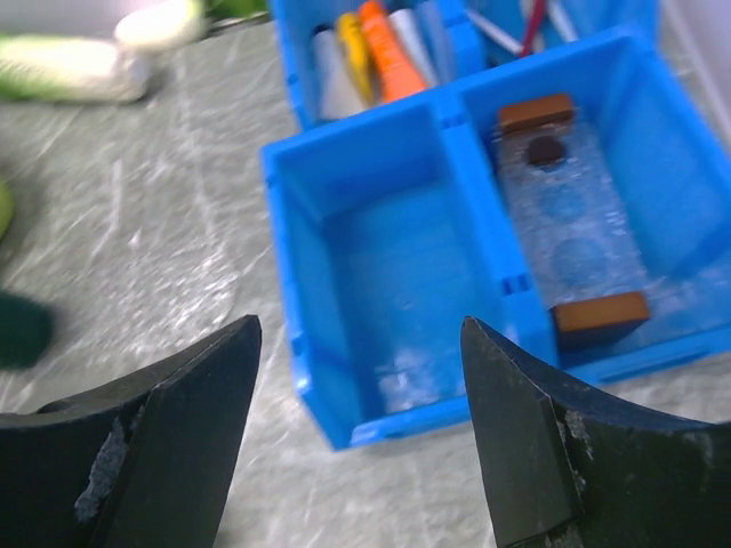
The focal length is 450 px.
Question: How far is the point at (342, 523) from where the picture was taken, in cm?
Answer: around 35.7 cm

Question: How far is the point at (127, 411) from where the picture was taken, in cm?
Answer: around 7.4 cm

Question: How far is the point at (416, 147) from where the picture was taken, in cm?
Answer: around 39.1 cm

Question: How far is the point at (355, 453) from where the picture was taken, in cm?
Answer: around 37.3 cm

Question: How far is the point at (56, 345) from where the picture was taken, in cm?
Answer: around 47.3 cm

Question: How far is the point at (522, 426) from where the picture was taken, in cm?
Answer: around 8.5 cm

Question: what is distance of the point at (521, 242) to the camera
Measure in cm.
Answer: around 33.0 cm

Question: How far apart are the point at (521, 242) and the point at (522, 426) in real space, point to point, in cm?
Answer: around 26.3 cm

